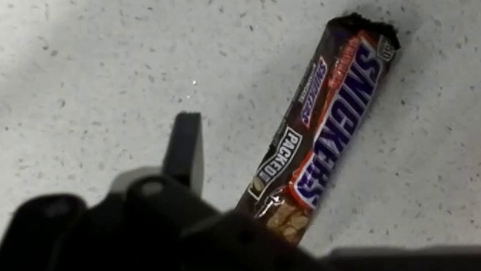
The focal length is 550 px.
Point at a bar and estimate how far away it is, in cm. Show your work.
Location: (321, 125)
Edge pixels: (288, 106), (351, 138)
Size in the image = √((351 - 288)² + (138 - 106)²) = 71 px
Physical size ≈ 3.1 cm
Depth = focal length × physical size / size in the image = 550 × 3.1 / 71 = 24.0 cm
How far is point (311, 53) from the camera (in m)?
0.263
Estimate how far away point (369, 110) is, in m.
0.271
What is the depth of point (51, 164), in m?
0.256
